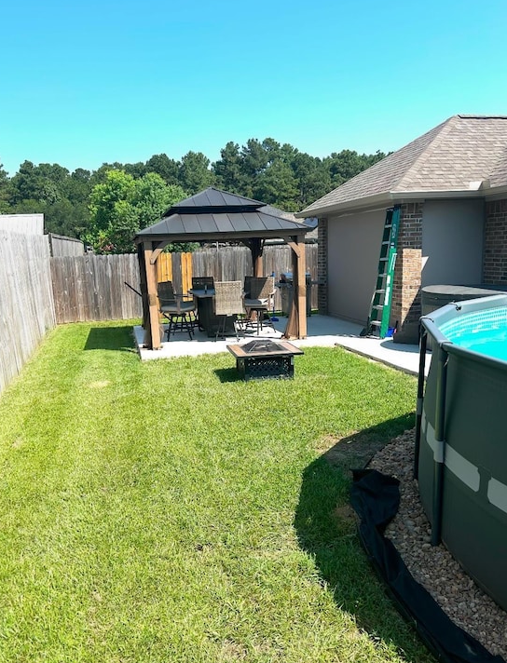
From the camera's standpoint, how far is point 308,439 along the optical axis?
516 cm

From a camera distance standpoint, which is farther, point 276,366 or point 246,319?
point 246,319

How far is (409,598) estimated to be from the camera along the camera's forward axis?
2.74 metres

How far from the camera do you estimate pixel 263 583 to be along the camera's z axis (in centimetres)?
301

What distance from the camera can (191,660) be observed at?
246 cm

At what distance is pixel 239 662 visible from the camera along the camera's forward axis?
2.45 meters

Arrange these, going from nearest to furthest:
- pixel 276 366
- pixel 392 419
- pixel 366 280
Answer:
1. pixel 392 419
2. pixel 276 366
3. pixel 366 280

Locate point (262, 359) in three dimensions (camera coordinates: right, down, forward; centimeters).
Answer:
(12, 40, 743)

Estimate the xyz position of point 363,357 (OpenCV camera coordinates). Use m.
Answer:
(1.82, 0.43, 8.90)

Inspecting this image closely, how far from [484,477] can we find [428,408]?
0.93 meters

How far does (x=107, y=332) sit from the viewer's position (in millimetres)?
13250

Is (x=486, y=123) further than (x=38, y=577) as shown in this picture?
Yes

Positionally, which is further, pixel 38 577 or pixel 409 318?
pixel 409 318

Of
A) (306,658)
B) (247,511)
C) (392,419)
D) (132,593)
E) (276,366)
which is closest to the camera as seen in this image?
(306,658)

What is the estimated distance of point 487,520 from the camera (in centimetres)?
266

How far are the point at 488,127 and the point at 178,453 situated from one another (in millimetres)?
10548

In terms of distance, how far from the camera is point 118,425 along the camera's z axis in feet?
19.2

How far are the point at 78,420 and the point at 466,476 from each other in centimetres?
450

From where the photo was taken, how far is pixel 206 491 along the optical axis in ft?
13.7

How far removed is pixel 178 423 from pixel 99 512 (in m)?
1.97

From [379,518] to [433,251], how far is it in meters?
7.47

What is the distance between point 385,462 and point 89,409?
3703 mm

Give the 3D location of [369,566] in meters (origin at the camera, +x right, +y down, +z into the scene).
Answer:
(0.69, 1.40, 3.13)
